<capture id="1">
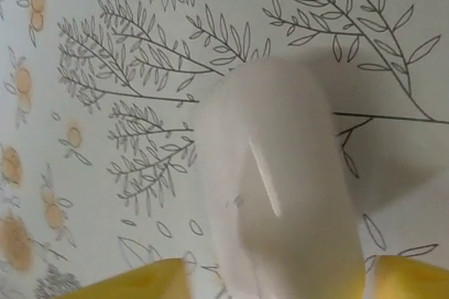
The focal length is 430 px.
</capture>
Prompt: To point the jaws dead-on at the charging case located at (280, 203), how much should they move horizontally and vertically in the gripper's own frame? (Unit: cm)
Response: left: 0.1, then up: 2.1

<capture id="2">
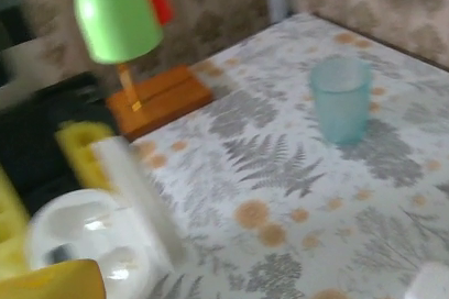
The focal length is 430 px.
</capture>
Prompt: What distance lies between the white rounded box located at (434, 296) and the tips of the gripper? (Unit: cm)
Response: 34.2

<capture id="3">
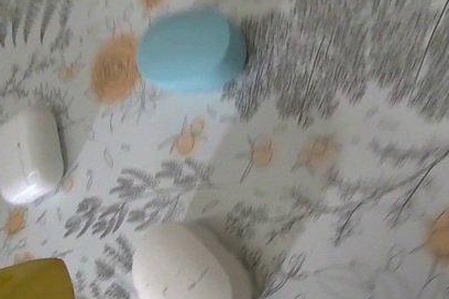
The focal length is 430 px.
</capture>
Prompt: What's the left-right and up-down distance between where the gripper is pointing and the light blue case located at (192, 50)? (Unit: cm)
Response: left: 4.3, then up: 1.0

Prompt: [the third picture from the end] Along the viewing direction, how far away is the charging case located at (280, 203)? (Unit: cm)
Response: 8.3

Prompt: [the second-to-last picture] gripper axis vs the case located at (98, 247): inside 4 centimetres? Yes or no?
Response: No.

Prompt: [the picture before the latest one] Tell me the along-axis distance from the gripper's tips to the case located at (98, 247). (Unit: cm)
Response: 6.2

